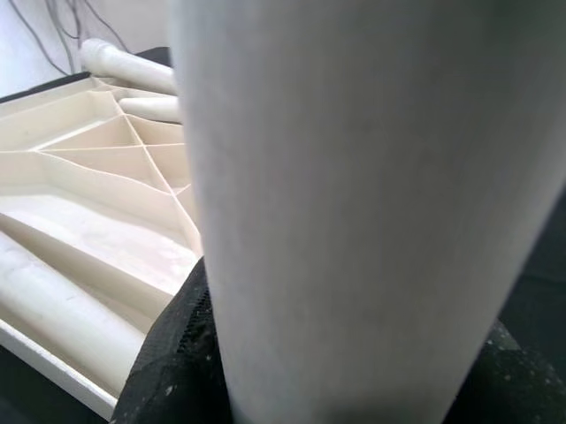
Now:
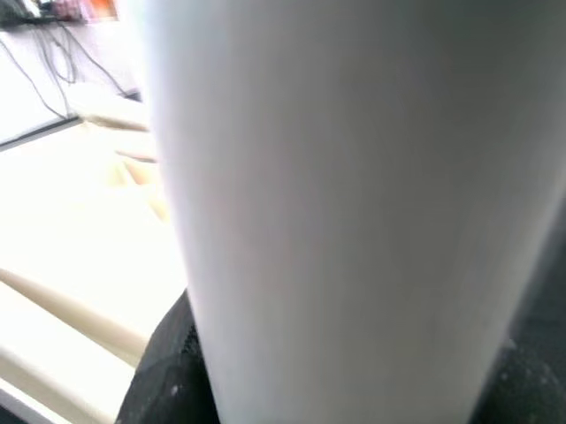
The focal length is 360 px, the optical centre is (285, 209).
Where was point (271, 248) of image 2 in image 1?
[314, 251]
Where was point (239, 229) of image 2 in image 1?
[280, 229]
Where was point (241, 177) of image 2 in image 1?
[289, 177]
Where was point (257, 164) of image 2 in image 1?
[309, 165]
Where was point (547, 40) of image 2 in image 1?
out of view
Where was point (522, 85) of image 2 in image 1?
out of view
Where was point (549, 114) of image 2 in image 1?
out of view
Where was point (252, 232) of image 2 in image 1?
[294, 234]
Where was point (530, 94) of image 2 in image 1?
out of view
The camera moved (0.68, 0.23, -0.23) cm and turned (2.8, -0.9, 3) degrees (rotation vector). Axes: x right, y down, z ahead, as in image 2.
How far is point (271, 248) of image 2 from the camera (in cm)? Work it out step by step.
Match in image 1: (314, 251)
Lens distortion: small
With the camera's turn undone = (314, 251) rotated by (-2.8, 0.9, -3) degrees = (323, 267)
Shift in x = 323 − 271 = 52 px
Pixels from centre = 323 − 285 = 38 px
Depth = (focal length × move right − pixels from centre × move ahead) / shift = (360 × 0.68 − 38 × (-0.23)) / 52 = (244.8 − (-8.74)) / 52 = 253.54 / 52 = 4.9 cm
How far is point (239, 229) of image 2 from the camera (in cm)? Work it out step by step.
Match in image 1: (280, 229)
Lens distortion: small
With the camera's turn undone = (280, 229) rotated by (-2.8, 0.9, -3) degrees = (287, 247)
Shift in x = 287 − 239 = 48 px
Pixels from centre = 287 − 285 = 2 px
Depth = (focal length × move right − pixels from centre × move ahead) / shift = (360 × 0.68 − 2 × (-0.23)) / 48 = (244.8 − (-0.46)) / 48 = 245.26 / 48 = 5.1 cm
